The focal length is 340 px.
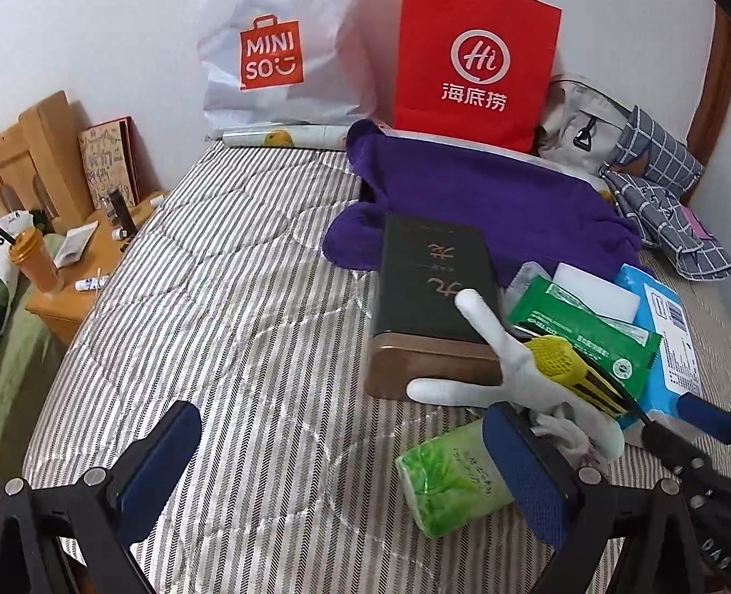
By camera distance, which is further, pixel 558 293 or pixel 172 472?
pixel 558 293

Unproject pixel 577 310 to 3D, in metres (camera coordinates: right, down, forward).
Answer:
(0.167, 0.009, 0.226)

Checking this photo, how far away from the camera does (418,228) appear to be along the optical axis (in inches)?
9.45

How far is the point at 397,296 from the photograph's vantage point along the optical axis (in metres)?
0.197

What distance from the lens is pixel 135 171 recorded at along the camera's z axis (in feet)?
2.001

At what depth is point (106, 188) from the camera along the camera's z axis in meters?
0.595

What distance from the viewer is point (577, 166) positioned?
452mm

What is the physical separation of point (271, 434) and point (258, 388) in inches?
1.37

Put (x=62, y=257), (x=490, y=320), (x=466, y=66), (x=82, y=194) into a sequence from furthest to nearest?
(x=82, y=194) > (x=62, y=257) > (x=466, y=66) > (x=490, y=320)

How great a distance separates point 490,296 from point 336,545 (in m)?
0.179

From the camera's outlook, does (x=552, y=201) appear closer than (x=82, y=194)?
Yes

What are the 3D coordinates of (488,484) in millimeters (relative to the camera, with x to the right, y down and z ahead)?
(73, 107, 164)

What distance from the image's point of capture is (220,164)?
0.408 metres

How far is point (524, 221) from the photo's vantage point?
0.365 meters

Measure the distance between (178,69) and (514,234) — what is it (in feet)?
2.146

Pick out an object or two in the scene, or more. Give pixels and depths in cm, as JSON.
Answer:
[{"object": "red paper bag", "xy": [475, 59], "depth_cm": 36.8}, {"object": "white glove", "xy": [508, 371], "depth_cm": 16.9}, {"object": "light green tissue pack", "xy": [450, 478], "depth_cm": 16.5}, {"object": "green wipes packet", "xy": [587, 325], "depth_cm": 21.8}, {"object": "white plastic bag", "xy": [278, 43], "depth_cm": 32.8}, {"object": "dark box", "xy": [431, 292], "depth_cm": 20.0}]

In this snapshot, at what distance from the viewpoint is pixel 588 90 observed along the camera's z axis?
375mm

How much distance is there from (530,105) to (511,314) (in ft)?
1.207
